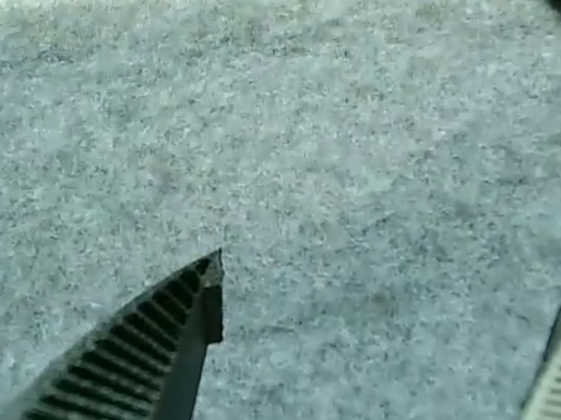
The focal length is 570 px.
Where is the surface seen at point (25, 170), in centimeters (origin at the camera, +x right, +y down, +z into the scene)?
(-8.5, -1.3, 18.8)

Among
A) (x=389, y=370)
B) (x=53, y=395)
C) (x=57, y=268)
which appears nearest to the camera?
(x=53, y=395)

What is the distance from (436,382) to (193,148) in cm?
9.7

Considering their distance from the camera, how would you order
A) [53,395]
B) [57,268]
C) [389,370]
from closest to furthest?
[53,395], [389,370], [57,268]

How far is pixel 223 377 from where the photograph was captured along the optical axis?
6.14 inches

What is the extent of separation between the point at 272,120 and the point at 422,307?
0.071 m

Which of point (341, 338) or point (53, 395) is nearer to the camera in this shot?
point (53, 395)

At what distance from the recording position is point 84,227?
0.583 ft

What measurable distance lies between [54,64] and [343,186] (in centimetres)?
11.3

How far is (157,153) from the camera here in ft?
0.595

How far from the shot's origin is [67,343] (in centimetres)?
16.6

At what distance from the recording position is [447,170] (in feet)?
0.540

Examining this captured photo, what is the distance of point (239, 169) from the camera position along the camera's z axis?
17.5cm

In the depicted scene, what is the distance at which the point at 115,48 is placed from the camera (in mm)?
198

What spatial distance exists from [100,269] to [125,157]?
0.037m

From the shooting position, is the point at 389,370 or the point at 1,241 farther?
the point at 1,241

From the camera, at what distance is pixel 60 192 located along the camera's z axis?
0.183 metres

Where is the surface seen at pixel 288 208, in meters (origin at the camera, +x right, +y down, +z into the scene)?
(0.002, 0.000, 0.168)

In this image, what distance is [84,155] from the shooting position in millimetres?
186

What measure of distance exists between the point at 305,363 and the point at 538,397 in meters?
0.079

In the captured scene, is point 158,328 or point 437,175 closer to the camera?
point 158,328

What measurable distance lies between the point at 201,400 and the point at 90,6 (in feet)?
0.475

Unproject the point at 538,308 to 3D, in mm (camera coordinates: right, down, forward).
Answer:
(66, 25, 150)
